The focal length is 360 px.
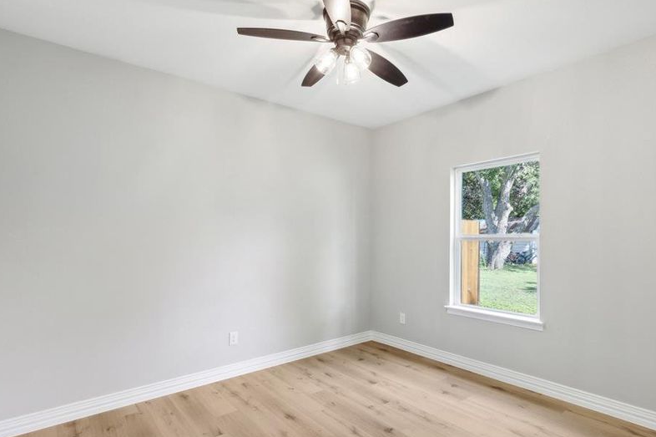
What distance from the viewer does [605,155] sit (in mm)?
2610

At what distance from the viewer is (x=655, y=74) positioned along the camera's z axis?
2397mm

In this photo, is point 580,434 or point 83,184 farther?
point 83,184

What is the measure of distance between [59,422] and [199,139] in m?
2.33

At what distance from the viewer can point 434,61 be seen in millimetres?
2791

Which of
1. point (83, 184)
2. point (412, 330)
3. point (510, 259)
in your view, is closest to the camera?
point (83, 184)

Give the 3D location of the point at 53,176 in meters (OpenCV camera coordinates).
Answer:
(-1.91, -0.29, 2.60)

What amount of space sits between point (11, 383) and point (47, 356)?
0.76 feet

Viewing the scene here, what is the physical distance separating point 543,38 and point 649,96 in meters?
0.82

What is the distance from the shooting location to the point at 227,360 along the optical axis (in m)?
3.31

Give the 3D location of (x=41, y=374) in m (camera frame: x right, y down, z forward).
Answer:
(-1.94, 1.06, 2.50)

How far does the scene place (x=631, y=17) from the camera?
220cm

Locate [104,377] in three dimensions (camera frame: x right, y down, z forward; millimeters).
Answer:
(-1655, 1180, 2716)

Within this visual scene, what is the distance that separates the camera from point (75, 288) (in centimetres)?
264

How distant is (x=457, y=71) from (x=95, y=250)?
3.12m

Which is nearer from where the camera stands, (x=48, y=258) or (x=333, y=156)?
(x=48, y=258)

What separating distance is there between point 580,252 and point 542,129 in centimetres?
104

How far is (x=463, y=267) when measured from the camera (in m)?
3.63

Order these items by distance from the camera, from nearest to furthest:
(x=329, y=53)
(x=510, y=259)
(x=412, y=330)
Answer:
(x=329, y=53) < (x=510, y=259) < (x=412, y=330)

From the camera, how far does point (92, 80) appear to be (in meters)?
2.76

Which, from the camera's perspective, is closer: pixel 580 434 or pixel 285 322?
pixel 580 434

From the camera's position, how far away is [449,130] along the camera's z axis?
145 inches

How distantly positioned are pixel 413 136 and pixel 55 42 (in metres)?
3.20
